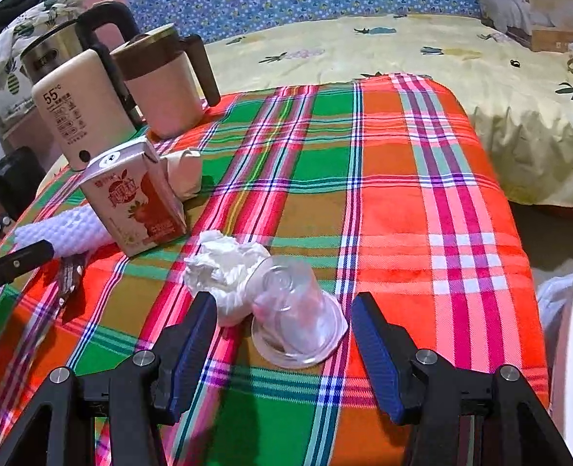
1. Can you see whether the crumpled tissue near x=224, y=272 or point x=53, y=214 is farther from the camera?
point x=53, y=214
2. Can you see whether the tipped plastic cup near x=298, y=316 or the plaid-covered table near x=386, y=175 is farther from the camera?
plaid-covered table
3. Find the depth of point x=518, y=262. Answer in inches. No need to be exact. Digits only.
5
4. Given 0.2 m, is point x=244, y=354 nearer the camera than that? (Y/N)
Y
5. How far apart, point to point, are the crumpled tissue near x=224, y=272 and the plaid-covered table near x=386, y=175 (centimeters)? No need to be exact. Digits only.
13
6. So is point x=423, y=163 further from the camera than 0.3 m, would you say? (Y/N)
N
